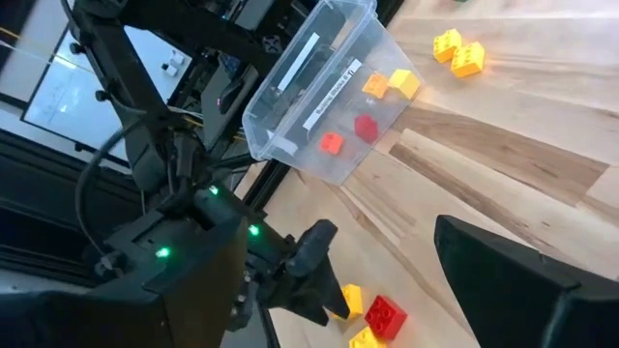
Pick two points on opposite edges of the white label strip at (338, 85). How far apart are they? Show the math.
Physical span: about 11.0 cm
Opposite edges: (305, 128), (358, 61)
Span in pixels = sqrt((358 - 305)^2 + (128 - 61)^2) = 85 px
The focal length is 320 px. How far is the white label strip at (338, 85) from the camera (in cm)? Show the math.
Distance from the camera = focal length * physical span / span in pixels = 320 * 11.0 / 85 = 41.4 cm
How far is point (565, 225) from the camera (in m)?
0.256
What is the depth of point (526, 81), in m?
0.338
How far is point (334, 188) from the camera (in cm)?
51.8
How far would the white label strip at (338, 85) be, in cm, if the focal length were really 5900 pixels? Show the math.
Distance from the camera = focal length * physical span / span in pixels = 5900 * 11.0 / 85 = 763.5 cm
